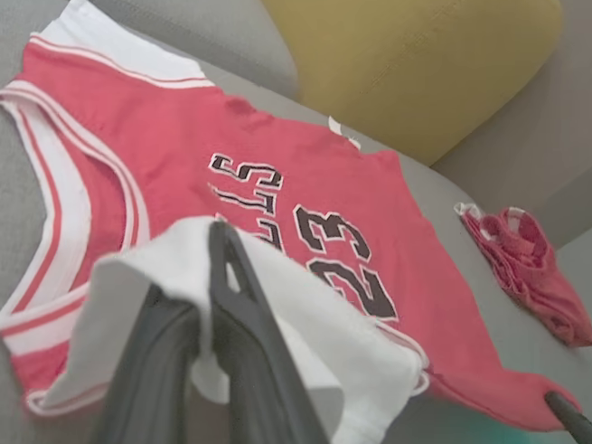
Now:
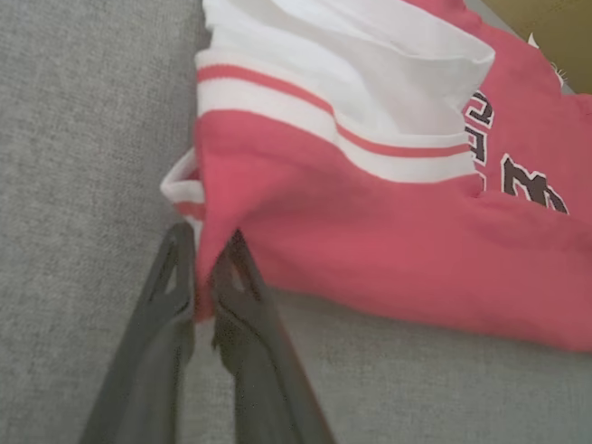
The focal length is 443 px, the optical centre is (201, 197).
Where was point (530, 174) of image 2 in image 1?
[324, 216]
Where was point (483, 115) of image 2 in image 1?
[272, 181]
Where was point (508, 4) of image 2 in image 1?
[331, 96]
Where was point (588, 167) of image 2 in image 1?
[392, 202]
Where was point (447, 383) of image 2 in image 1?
hidden
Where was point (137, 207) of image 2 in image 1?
out of view
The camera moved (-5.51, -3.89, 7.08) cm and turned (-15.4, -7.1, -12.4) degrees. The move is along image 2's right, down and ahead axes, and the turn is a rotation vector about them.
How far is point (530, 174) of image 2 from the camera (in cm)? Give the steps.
In image 1: (324, 216)
Lens distortion: too large to triangulate
Estimated depth ≈ 26.7 cm
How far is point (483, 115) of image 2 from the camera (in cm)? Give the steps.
In image 1: (272, 181)
Lens distortion: small
Corrected for the turn = (272, 181) rotated by (15.4, 7.1, 12.4) degrees = (349, 80)
Shift in x = 349 - 483 = -134 px
Pixels from centre = 349 - 201 = 148 px
Depth = (focal length × move right - pixels from centre × move ahead) / shift = (443 × (-5.51) - 148 × 7.08) / (-134) = (-2440.93 - 1047.84) / (-134) = -3488.77 / (-134) = 26.0 cm
